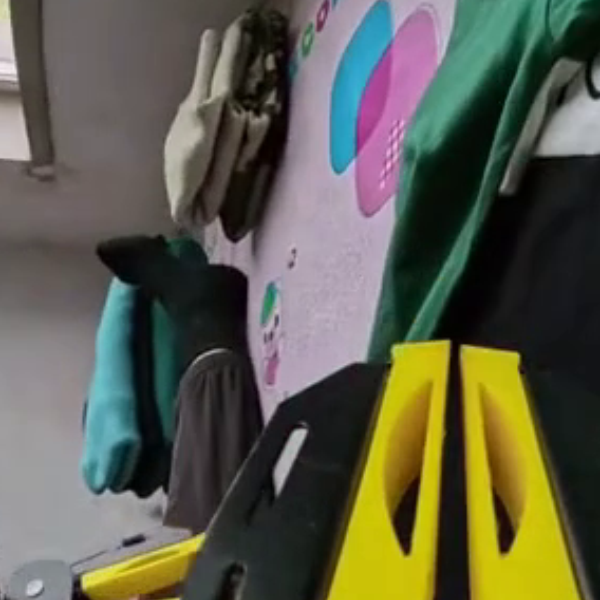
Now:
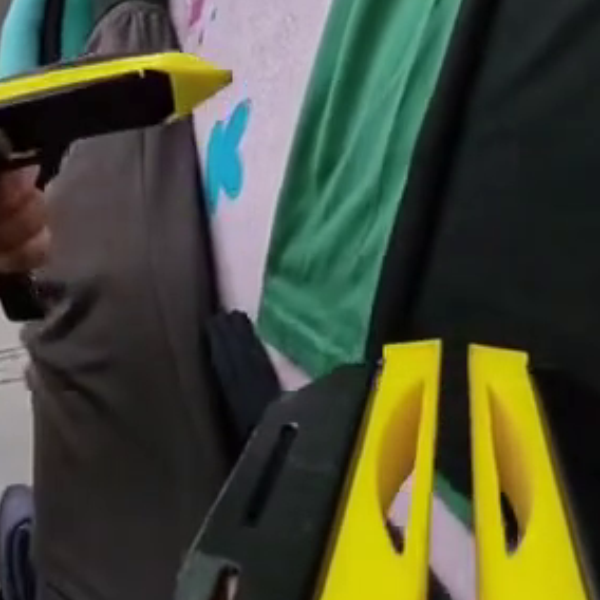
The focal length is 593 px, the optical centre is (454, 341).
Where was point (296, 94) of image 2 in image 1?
hidden
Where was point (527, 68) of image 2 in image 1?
out of view
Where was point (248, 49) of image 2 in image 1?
hidden
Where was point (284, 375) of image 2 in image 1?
out of view
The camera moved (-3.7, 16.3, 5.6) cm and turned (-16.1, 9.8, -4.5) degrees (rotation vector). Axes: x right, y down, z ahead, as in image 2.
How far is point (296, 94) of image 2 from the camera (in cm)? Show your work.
Match in image 1: hidden, so can't triangulate
Depth ≈ 30.7 cm
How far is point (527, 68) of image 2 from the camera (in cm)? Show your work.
Match in image 1: out of view, so can't triangulate
Depth ≈ 17.4 cm
